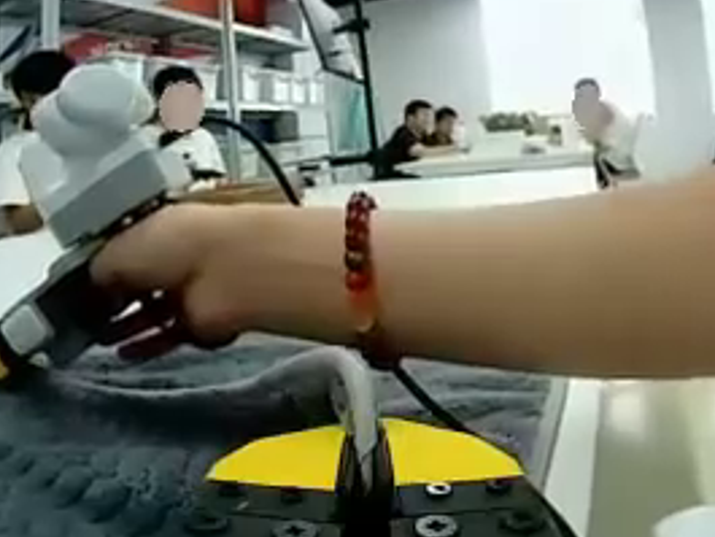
Operator: Find the depth of the point at <670, 44>. Use centimeters. Round it. Return JSON.
Robot: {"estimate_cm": 466}
Operator: What's the depth of the point at <362, 68> in this frame? Use centimeters. Round it. Return JSON.
Robot: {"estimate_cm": 215}
Operator: From where this photo was taken, how far away is the point at <22, 489>? Use centimeters. Round it. Return JSON.
Robot: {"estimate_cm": 18}
Operator: Relative to the point at <362, 74>, how far back does the point at <246, 85> sit? Use centimeters. Round it. Return JSON.
Robot: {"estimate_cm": 166}
Operator: What's the z-distance of the point at <616, 136> from the camera? Use centimeters. Round it. Return JSON.
Robot: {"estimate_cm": 406}
Operator: depth of the point at <71, 182>
Use centimeters. Round it. Return JSON.
Robot: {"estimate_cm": 24}
